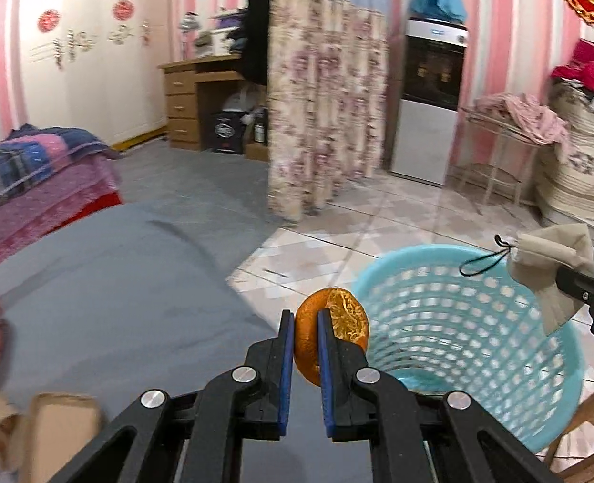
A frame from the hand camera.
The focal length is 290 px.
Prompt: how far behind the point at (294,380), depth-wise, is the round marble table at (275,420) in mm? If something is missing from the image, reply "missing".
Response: missing

Prompt: Does this frame include the pouch? Return a boolean.
Response: True

Prompt: Could you estimate how much farther the point at (375,228) is from the camera than the floral curtain at (323,110) in mm? If something is missing from the image, reply "missing".
Response: Approx. 204 mm.

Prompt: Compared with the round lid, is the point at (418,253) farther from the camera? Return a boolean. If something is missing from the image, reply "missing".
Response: missing

Prompt: Where in the image do you see the basket, and how far from the camera (in mm)? If something is missing from the image, reply "missing".
Response: (471,324), 330 mm

